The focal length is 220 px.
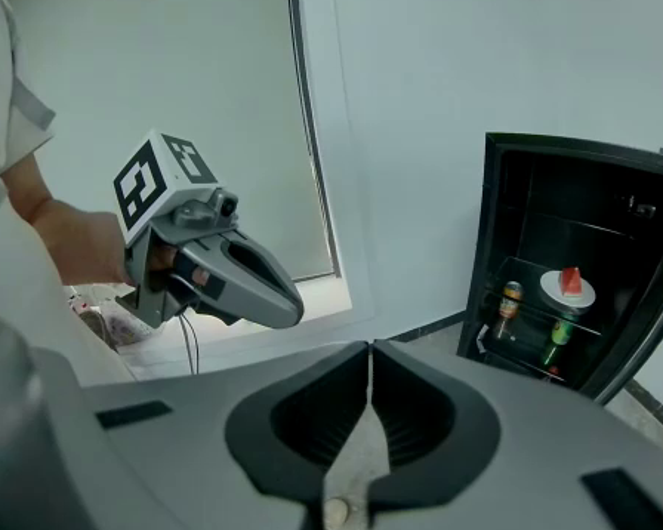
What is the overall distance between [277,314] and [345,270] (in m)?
0.725

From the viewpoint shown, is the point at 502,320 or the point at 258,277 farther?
the point at 502,320

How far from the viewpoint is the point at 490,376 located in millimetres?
62

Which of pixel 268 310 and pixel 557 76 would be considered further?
pixel 557 76

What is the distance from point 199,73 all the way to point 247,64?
0.197 m

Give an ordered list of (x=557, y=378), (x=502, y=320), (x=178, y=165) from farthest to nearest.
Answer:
(x=502, y=320)
(x=557, y=378)
(x=178, y=165)

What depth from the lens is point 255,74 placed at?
67.7 cm

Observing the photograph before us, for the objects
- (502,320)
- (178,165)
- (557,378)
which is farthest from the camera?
(502,320)

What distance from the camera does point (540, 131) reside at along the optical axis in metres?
0.655

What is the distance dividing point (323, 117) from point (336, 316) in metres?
0.791

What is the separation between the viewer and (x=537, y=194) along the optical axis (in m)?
0.456

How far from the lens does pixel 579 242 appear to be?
389mm

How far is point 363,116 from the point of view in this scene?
632mm

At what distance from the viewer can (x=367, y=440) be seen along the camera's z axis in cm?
85.0

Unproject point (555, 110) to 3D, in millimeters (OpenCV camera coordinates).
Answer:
(1046, -728, 575)

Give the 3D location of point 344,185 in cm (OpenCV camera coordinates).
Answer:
(3.8, -27.2, 73.9)

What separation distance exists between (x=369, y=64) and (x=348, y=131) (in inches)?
9.41

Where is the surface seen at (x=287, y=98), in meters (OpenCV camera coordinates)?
(-0.194, -0.628, 0.733)

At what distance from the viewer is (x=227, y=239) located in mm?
197

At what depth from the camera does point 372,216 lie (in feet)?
2.647

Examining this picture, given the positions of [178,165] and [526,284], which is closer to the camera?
[178,165]

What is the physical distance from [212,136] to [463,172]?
102.3 centimetres

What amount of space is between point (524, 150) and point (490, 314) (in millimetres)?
524
